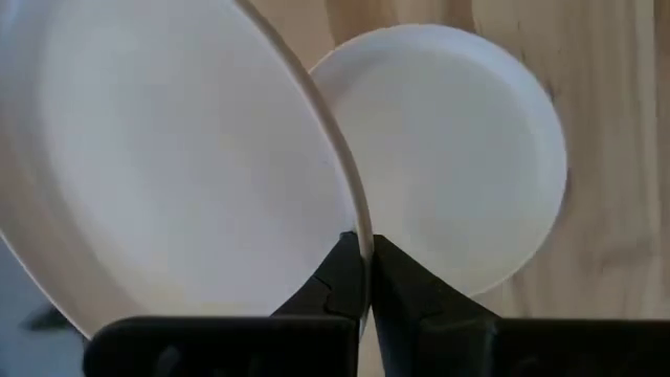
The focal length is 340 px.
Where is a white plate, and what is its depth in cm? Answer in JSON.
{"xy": [441, 105], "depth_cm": 22.2}
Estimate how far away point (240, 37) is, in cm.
9.6
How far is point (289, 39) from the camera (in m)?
0.237
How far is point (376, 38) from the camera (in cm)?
20.5
